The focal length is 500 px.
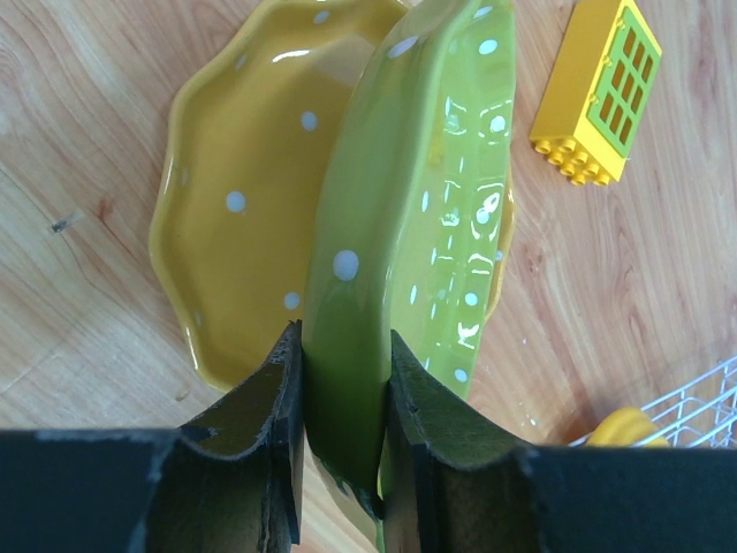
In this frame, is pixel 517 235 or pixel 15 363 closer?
pixel 15 363

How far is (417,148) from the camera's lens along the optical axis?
99 millimetres

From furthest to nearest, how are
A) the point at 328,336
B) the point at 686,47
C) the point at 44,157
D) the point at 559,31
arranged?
the point at 686,47 → the point at 559,31 → the point at 44,157 → the point at 328,336

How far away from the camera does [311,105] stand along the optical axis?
0.189 m

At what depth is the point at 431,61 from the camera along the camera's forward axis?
4.04 inches

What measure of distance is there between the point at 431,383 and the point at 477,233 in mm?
109

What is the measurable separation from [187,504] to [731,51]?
0.619m

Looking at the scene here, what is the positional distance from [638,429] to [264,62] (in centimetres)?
37.3

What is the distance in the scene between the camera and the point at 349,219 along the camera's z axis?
10.3 centimetres

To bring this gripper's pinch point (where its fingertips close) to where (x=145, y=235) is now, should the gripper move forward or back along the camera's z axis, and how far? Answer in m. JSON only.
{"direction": "forward", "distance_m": 0.038}

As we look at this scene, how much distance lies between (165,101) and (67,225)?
0.058 meters

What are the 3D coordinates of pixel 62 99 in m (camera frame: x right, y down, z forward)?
(-0.104, -0.060, 0.164)

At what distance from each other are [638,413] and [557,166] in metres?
0.211

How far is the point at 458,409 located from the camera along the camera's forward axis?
0.088m

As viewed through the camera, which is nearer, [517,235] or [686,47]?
[517,235]

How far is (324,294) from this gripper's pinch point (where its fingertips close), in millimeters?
46

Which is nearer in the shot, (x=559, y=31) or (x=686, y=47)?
(x=559, y=31)

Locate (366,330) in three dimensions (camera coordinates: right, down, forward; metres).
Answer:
(0.000, 0.011, 0.102)

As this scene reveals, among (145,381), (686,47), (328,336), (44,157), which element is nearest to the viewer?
(328,336)

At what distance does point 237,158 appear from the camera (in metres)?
0.185

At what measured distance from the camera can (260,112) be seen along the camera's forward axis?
0.604ft

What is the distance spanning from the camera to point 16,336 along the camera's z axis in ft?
0.545

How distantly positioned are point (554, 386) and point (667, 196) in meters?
0.211

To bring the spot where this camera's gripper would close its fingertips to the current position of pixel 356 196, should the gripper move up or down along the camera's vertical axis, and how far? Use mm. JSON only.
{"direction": "up", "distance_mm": 35}

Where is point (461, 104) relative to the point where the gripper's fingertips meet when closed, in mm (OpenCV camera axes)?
(38, -78, 23)

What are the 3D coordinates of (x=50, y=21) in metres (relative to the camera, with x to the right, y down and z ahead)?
(-0.105, -0.084, 0.159)

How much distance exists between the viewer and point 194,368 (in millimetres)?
188
